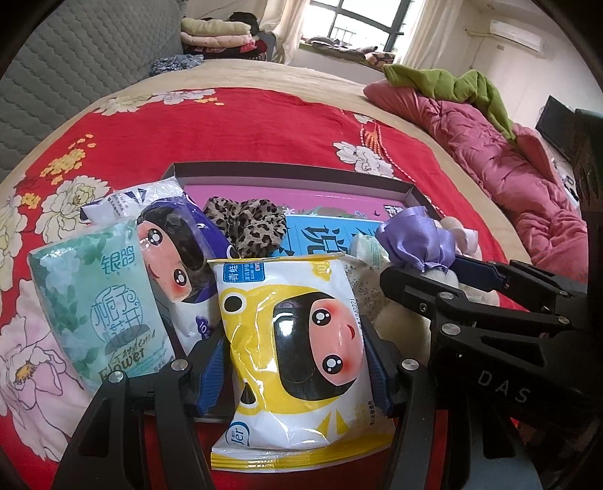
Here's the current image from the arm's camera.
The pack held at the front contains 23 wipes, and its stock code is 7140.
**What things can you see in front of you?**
I can see several soft packs with printed designs, some scrunchies, a box, a flowered bedspread, a puffy pink item and a green cloth.

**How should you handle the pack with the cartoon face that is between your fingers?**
Grip it gently around its middle so the soft wrapper isn't crushed or torn.

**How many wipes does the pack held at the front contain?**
It contains 23 wipes.

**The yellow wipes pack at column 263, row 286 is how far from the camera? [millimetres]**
The yellow wipes pack at column 263, row 286 appears at a camera distance of 109 millimeters.

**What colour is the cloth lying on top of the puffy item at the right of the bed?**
The cloth is green.

